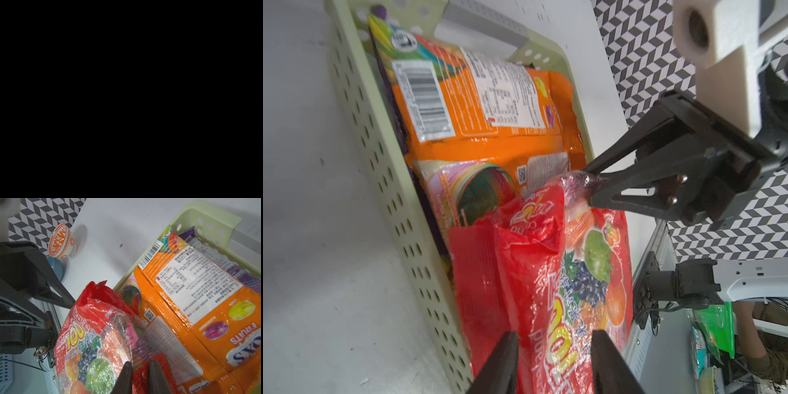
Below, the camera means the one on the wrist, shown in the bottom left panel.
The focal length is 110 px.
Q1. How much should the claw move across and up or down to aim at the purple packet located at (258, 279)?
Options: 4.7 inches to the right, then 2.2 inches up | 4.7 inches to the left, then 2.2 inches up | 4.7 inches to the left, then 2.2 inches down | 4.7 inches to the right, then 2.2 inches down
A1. 4.7 inches to the right, then 2.2 inches up

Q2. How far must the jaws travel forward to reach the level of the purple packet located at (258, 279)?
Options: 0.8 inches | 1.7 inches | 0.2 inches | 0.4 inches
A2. 1.7 inches

